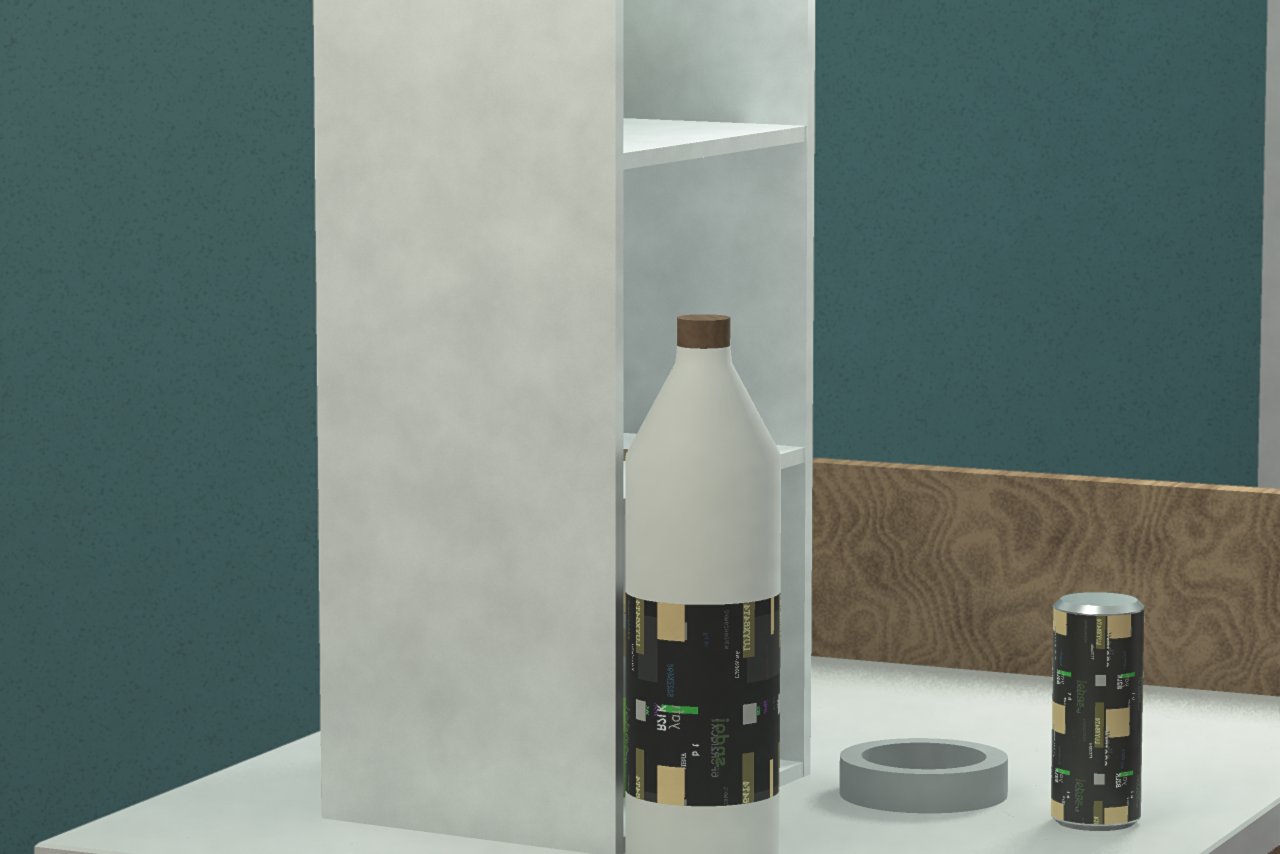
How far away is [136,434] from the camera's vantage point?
542.0 centimetres

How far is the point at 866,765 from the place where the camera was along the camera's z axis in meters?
2.721

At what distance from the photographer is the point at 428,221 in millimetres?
2600

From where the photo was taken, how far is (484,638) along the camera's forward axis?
261.7 cm

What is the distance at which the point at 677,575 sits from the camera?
252.5 centimetres

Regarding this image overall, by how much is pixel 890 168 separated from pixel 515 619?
3063 millimetres

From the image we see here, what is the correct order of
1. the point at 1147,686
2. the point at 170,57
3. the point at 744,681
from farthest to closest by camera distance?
the point at 170,57 > the point at 1147,686 > the point at 744,681

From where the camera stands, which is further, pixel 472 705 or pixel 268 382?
pixel 268 382

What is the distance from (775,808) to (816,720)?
39.8cm

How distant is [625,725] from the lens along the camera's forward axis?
2576 mm

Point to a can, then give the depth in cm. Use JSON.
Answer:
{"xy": [1097, 711], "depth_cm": 264.2}

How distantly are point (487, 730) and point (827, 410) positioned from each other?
119.53 inches

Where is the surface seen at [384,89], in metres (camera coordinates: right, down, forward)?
(-0.147, -0.194, 2.603)

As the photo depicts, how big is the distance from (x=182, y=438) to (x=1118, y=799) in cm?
291.1

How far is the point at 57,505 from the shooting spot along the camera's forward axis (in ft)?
17.741

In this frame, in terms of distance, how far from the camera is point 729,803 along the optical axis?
2543 mm

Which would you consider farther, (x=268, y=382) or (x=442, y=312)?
(x=268, y=382)

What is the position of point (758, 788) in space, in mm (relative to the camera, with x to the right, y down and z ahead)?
(67, 204, 2553)
